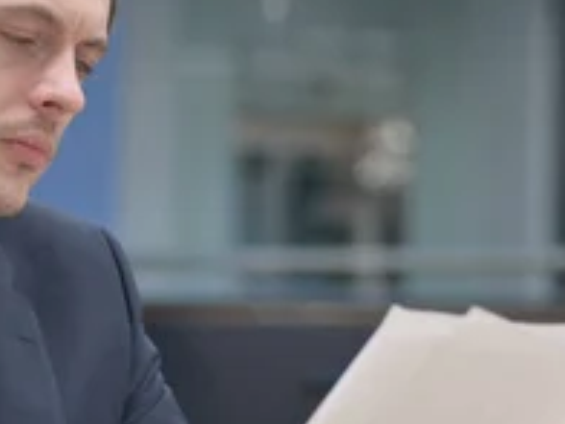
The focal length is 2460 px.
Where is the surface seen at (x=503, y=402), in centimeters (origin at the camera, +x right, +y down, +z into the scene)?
(13, 11, 147)

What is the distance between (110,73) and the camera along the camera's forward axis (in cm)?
856

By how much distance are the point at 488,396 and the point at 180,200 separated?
7.52 m

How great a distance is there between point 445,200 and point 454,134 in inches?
10.0

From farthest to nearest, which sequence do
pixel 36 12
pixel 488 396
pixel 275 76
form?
1. pixel 275 76
2. pixel 36 12
3. pixel 488 396

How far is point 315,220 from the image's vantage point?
361 inches

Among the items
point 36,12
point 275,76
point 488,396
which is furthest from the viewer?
point 275,76

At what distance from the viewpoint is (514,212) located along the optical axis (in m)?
9.39

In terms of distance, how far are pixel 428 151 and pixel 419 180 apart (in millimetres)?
116

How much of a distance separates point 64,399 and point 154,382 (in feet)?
0.44

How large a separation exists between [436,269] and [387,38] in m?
0.90

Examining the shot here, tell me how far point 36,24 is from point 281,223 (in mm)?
7326

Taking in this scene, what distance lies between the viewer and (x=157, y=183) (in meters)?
8.91

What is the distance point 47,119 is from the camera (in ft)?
5.92

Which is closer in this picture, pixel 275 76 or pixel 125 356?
pixel 125 356

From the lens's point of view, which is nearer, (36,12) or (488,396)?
(488,396)

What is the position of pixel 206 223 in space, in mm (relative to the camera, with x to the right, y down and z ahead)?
(-279, 42, 8998)

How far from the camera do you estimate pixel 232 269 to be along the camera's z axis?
8.94 meters

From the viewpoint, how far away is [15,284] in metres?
1.94

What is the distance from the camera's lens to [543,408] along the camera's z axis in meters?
1.50

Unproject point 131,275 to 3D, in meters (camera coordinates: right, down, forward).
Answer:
(-0.13, 0.05, 2.03)

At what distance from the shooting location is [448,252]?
30.6ft
